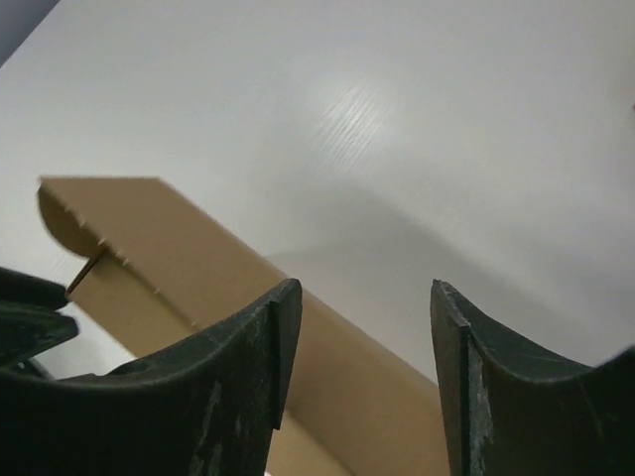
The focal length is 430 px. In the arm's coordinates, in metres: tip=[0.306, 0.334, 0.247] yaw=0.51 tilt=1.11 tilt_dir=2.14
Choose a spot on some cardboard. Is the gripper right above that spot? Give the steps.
Cardboard: at (171, 275)
Spot straight below the gripper: (407, 318)
Error right in the picture ≈ -0.089 m
Error up in the picture ≈ 0.009 m
Picture right, in the arm's axes = (cos(yaw), sin(yaw)) = (cos(0.51), sin(0.51)) = (0.873, 0.488)
Picture up, in the arm's axes = (-sin(yaw), cos(yaw)) = (-0.488, 0.873)
Move = error right · picture right + error up · picture up = -0.089 · (0.873, 0.488) + 0.009 · (-0.488, 0.873) = (-0.082, -0.036) m
Goal = tip + move = (0.306, 0.334) + (-0.082, -0.036) = (0.224, 0.298) m
Length of the move = √((-0.082)² + (-0.036)²) = 0.090 m
Lined up (within 0.02 m)? 0.090 ≥ 0.02, so no
